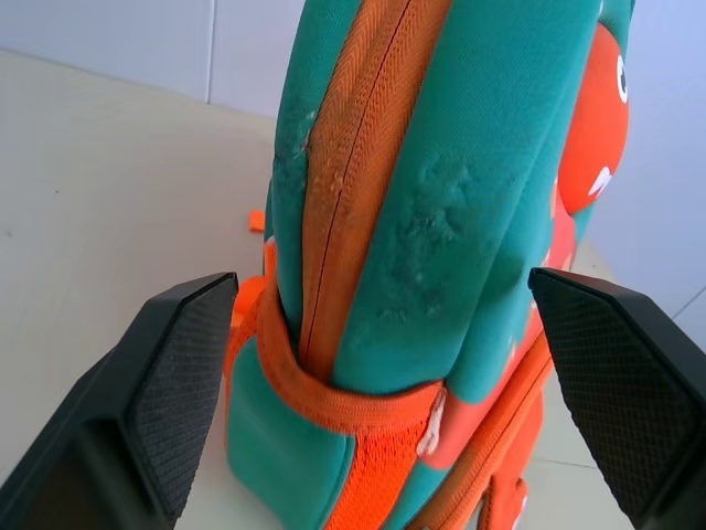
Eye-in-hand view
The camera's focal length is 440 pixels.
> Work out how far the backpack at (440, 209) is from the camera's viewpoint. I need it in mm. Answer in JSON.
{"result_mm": 83}
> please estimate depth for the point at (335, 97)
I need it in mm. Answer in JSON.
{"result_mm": 86}
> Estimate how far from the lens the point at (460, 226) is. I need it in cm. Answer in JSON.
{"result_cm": 8.4}
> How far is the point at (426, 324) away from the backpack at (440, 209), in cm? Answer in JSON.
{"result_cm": 2.3}
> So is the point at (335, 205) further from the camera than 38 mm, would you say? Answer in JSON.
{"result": true}
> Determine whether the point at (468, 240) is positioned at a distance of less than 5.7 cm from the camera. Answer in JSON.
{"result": false}
